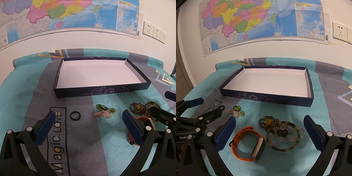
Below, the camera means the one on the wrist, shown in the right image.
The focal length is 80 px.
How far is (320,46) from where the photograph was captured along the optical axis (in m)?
0.29

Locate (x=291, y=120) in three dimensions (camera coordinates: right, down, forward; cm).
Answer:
(6.1, 7.1, 16.5)

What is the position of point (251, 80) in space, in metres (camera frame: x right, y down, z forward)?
(-0.049, -0.032, 0.331)

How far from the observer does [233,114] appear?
196 millimetres

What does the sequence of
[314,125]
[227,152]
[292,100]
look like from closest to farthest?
[314,125], [227,152], [292,100]

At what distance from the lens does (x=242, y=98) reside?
0.825ft

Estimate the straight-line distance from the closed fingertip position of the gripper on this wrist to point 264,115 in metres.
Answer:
0.07

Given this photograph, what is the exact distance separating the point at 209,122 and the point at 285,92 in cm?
21.0

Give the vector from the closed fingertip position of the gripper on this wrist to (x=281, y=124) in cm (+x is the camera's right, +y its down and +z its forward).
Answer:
(2.4, 2.5, 2.2)

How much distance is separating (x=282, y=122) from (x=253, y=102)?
107 millimetres

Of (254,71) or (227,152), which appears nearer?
(227,152)

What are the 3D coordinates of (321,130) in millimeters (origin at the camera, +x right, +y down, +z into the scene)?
(60, 43, 63)

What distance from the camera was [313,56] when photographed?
32.9 cm

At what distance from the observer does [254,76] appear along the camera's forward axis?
0.35 m

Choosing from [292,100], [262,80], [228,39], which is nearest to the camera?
[292,100]

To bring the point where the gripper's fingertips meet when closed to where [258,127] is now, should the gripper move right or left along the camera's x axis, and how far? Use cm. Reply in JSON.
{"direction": "left", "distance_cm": 2.2}

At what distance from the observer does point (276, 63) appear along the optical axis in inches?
15.98

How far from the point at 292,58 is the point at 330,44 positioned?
21.4 cm

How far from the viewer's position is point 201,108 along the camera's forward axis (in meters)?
0.24

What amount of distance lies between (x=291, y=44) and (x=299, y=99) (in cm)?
29.3

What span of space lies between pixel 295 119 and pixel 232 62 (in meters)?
0.50

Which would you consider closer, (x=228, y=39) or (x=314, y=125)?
(x=314, y=125)

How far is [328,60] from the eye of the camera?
0.989 feet

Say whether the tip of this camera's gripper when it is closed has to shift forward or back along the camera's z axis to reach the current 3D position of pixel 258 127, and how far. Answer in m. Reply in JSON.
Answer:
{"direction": "forward", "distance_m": 0.039}

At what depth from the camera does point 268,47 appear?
0.40 meters

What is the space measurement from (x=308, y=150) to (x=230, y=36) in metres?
0.62

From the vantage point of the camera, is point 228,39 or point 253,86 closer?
point 253,86
